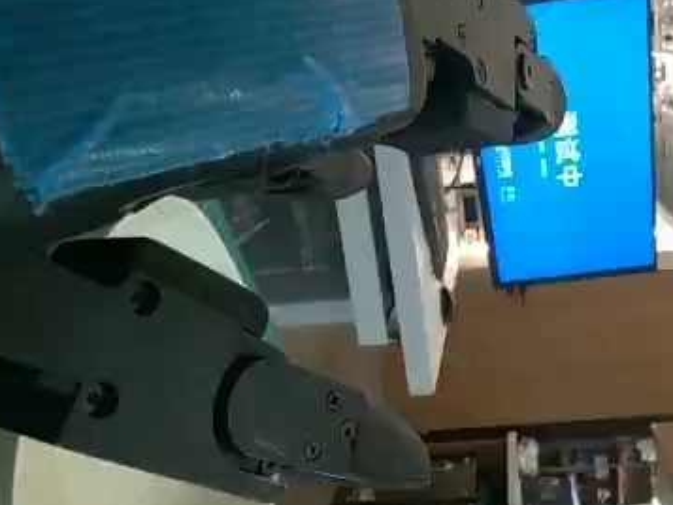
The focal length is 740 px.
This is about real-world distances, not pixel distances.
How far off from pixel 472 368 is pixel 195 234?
4235 mm

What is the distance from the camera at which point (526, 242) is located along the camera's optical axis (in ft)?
5.13

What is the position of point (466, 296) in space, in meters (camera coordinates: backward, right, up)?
(-4.641, 0.831, -0.282)

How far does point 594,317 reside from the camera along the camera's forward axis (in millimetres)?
4378

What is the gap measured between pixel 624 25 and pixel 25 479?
1.30m

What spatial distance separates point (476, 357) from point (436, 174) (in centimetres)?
309.2

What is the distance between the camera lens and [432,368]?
4.974ft

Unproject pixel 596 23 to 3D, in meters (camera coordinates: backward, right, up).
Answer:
(-1.337, 0.480, 0.423)

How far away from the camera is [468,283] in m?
4.67

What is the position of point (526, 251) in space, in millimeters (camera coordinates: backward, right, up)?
(-1575, 415, 2)

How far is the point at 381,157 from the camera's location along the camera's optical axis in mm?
1379

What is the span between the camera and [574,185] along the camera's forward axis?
1.48m

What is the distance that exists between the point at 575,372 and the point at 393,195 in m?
3.30

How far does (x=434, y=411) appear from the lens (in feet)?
14.60

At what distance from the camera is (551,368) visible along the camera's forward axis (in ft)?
14.26

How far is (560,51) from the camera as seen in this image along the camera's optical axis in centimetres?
137.5
